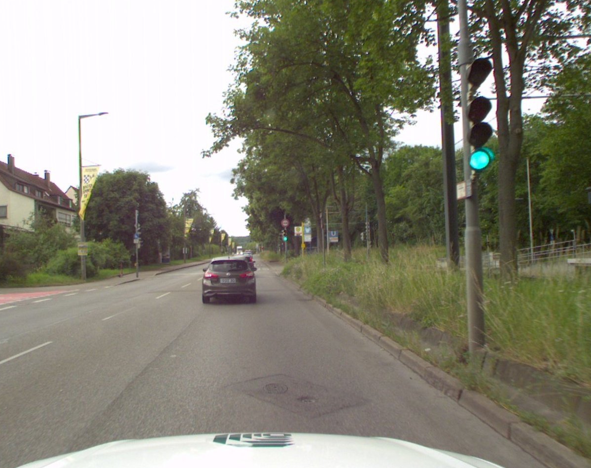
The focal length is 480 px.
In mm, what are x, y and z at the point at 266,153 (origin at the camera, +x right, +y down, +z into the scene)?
(-1652, -4007, 24431)

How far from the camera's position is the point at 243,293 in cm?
1461

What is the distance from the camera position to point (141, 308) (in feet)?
45.5

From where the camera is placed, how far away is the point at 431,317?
731 centimetres

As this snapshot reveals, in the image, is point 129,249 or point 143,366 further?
point 129,249

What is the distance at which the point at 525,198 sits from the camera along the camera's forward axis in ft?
135

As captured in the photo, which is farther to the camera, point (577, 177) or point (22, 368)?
point (577, 177)

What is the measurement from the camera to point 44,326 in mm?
10662

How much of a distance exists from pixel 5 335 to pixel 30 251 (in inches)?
1114

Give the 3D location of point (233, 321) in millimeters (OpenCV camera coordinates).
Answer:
(-1508, 2021, 11003)

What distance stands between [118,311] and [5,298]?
370 inches

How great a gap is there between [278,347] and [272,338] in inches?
39.4

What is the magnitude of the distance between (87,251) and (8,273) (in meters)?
5.85

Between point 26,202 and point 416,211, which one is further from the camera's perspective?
point 416,211

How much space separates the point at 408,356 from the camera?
665 cm

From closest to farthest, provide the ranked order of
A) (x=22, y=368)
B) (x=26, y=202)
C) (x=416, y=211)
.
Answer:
(x=22, y=368) < (x=26, y=202) < (x=416, y=211)

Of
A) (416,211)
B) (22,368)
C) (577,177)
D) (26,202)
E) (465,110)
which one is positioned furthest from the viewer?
(416,211)

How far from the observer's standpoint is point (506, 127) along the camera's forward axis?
9611 mm

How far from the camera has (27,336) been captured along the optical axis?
30.5ft

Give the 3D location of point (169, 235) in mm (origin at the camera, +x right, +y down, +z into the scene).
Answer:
(-15804, 163, 57466)

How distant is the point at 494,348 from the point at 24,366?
619cm

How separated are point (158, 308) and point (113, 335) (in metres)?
4.92

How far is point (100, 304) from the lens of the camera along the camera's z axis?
15.7 m
